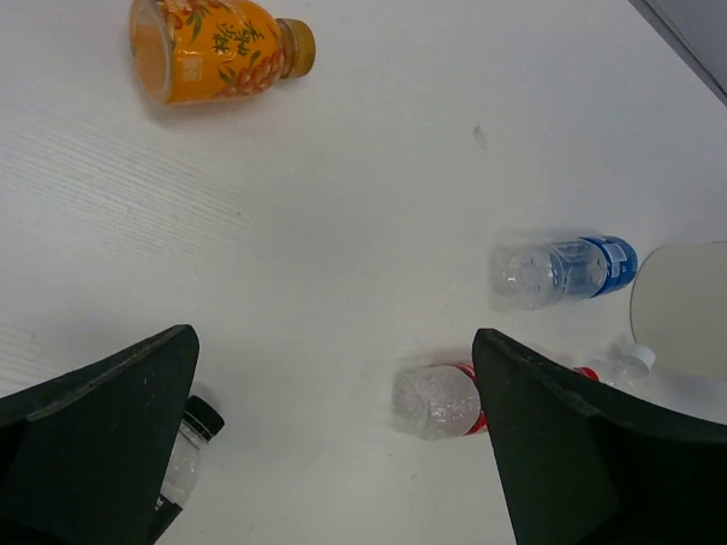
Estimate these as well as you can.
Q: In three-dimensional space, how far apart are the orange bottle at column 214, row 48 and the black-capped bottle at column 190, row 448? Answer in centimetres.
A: 26 cm
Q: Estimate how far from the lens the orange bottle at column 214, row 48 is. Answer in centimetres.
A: 28 cm
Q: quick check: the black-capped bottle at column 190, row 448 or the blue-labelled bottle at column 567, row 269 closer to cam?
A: the black-capped bottle
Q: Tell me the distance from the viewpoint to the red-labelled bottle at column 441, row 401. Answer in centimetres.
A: 42 cm
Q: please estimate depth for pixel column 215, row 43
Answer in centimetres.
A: 28 cm
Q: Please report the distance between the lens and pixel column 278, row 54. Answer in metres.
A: 0.31 m
